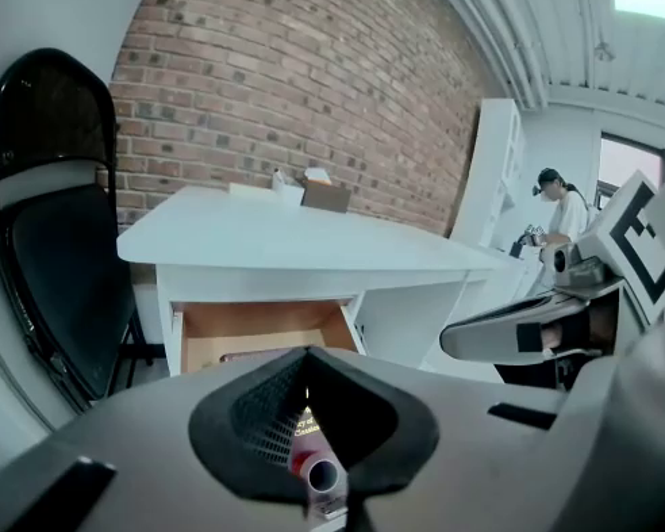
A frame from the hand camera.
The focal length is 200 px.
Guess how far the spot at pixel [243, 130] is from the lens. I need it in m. 0.575
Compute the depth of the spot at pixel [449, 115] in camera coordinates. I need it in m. 1.101
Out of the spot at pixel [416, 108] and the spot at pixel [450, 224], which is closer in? spot at pixel [416, 108]
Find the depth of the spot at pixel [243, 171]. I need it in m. 0.640
